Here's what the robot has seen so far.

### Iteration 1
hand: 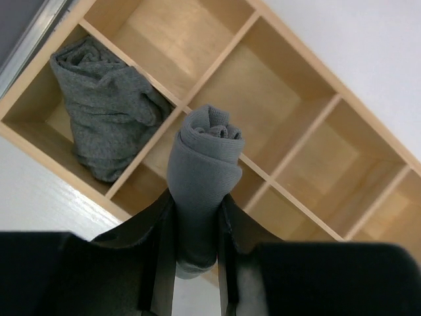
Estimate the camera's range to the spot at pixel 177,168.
11.1 cm.
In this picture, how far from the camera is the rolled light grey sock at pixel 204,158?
Roughly 10.7 cm from the viewpoint.
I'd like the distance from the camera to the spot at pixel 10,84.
It's about 20.0 cm away.
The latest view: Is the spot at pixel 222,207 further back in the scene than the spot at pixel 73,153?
no

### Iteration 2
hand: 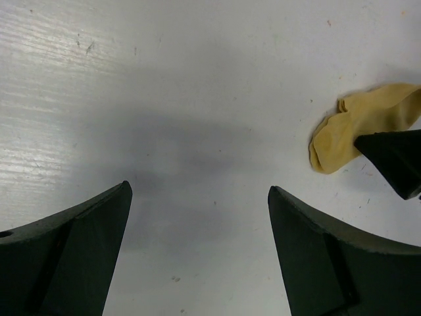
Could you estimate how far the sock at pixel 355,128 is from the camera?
That's 27.6 cm.
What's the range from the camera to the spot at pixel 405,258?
I'd estimate 4.6 cm.
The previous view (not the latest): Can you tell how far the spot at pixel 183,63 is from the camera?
Maybe 20.5 cm.
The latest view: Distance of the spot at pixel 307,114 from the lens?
Approximately 26.5 cm.

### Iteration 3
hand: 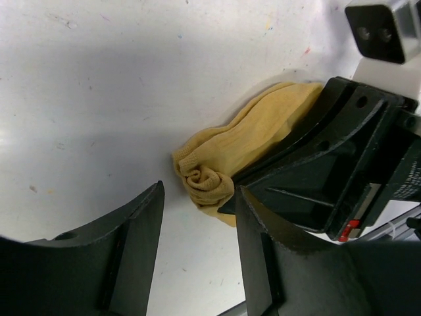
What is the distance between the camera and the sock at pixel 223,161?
Close to 16.9 cm.
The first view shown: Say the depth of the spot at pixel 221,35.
Close to 20.5 cm.

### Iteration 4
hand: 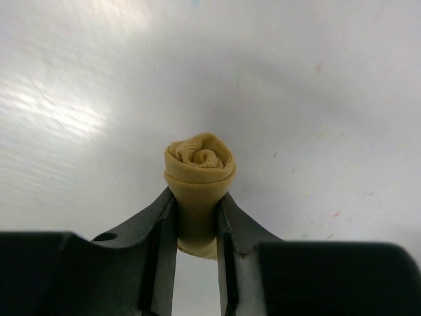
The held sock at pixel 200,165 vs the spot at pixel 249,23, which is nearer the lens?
The held sock at pixel 200,165 is the nearer one.
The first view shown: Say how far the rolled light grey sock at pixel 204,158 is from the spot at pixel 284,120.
About 13.8 cm apart.
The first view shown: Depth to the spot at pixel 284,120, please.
Around 22.2 cm.
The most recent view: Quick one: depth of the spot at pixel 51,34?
It's about 16.0 cm away.
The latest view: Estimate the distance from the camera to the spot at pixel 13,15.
About 15.3 cm.
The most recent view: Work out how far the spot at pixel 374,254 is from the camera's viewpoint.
About 3.3 cm from the camera.
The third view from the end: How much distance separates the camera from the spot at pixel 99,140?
Maybe 19.6 cm.
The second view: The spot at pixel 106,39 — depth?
I'd say 18.2 cm.
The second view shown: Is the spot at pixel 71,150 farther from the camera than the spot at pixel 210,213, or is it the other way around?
The farther one is the spot at pixel 210,213.
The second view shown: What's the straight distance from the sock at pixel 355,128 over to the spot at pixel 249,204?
About 14.2 cm.
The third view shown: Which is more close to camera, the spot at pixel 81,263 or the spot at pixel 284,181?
the spot at pixel 81,263
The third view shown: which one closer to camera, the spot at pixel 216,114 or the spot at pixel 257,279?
Going with the spot at pixel 257,279.
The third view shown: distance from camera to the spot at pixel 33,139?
Looks like 11.6 cm.
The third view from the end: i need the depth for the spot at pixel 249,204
About 26.3 cm from the camera.
